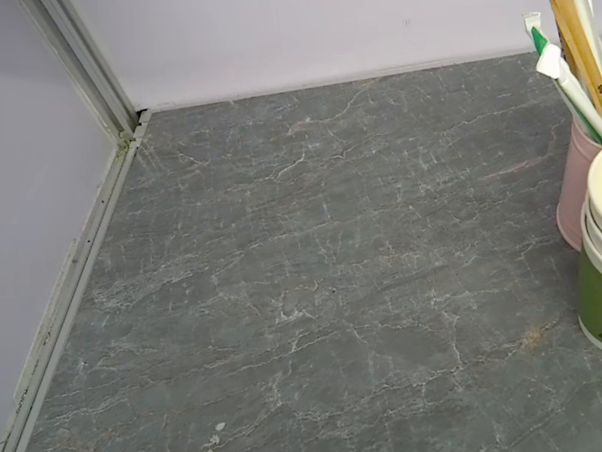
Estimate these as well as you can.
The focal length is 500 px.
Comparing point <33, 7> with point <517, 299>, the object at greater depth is point <33, 7>.
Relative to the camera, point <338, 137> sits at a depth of 58.5 cm.
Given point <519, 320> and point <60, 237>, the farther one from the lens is point <60, 237>.
